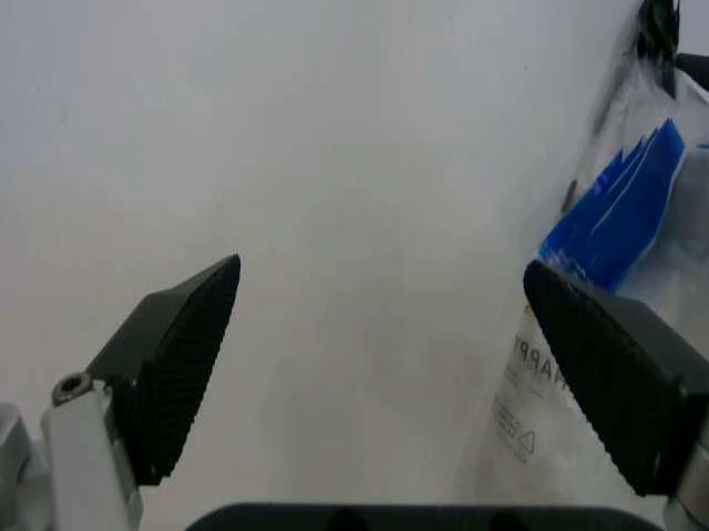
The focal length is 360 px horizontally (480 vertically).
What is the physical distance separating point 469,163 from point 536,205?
9.0 cm

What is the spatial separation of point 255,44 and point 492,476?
0.46 m

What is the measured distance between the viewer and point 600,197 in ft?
1.20

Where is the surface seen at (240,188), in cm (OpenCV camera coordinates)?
(-11.8, -6.4, 38.4)

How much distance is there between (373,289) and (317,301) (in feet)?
0.22

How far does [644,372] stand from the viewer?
76 mm

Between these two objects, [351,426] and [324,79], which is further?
[351,426]

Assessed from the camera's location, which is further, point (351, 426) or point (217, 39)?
point (351, 426)

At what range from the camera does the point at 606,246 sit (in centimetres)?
36.3

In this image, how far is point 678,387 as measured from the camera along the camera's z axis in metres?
0.07

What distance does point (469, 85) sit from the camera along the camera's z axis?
0.38 metres

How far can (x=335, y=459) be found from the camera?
0.46 m

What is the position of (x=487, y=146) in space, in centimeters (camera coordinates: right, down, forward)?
(15.0, -10.1, 39.5)

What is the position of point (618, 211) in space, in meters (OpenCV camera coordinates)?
(0.256, -0.041, 0.342)

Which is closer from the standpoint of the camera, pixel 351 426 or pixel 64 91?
pixel 64 91

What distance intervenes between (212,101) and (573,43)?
1.256ft

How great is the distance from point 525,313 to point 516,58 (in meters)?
0.22

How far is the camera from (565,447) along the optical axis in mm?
379

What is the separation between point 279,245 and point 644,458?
0.35 metres

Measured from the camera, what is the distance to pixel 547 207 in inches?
16.27

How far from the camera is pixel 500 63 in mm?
380
